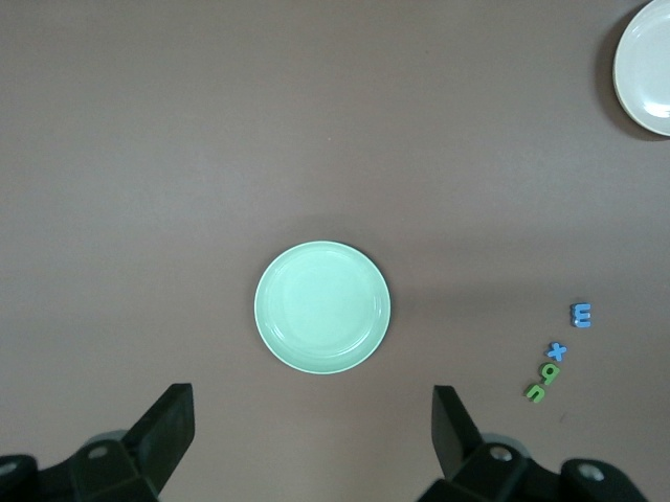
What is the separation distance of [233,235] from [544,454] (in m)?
0.605

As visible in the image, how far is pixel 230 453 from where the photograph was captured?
2.125ft

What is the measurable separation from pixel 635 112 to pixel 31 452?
106.5 centimetres

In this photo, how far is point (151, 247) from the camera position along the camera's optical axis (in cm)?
61.5

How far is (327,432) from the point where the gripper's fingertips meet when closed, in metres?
0.528

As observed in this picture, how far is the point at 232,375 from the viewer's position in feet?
2.083

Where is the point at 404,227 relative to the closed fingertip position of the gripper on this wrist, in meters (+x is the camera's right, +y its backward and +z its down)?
(0.110, -0.449, -0.104)

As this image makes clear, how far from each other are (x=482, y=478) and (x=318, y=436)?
0.603 meters

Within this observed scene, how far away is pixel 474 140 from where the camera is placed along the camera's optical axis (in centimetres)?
60.2

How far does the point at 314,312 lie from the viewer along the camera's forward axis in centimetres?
62.0

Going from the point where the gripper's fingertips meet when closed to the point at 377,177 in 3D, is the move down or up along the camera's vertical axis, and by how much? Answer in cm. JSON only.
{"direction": "up", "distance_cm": 17.9}

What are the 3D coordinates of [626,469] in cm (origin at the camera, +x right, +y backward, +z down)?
(46.7, -65.3, 34.7)

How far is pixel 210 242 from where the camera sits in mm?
615

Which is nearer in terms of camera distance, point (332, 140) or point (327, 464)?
point (332, 140)

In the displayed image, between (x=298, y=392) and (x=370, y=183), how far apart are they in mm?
343

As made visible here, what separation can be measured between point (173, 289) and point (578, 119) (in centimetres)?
66.3

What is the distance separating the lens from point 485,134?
60.1 cm

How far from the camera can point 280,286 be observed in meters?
0.614

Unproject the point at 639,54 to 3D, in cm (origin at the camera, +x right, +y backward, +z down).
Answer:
(43.5, -58.3, -29.1)

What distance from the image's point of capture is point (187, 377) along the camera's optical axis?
2.084ft

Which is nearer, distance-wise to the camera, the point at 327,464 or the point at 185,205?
the point at 185,205

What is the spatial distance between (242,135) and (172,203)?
5.79 inches

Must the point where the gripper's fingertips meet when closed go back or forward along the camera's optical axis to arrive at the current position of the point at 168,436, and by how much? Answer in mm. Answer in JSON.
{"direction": "back", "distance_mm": 36}

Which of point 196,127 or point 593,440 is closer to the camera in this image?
point 196,127

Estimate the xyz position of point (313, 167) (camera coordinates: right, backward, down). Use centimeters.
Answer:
(-3.7, -60.5, -13.1)
